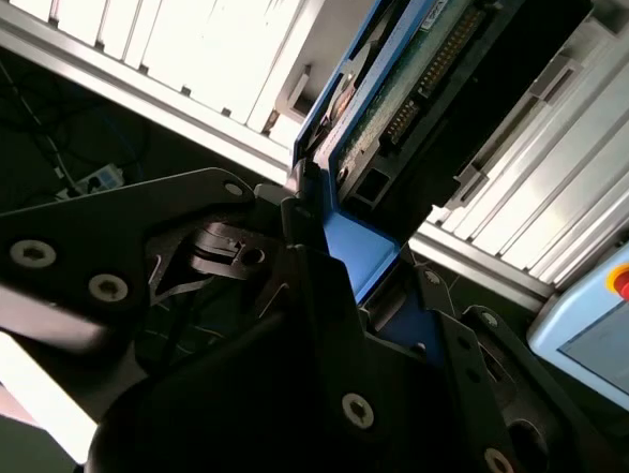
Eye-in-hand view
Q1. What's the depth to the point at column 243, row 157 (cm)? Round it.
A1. 40

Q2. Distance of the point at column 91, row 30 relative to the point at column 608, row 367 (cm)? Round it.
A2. 63

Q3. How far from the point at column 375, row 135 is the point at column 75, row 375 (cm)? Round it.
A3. 10

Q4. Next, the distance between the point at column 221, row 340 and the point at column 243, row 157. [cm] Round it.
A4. 34

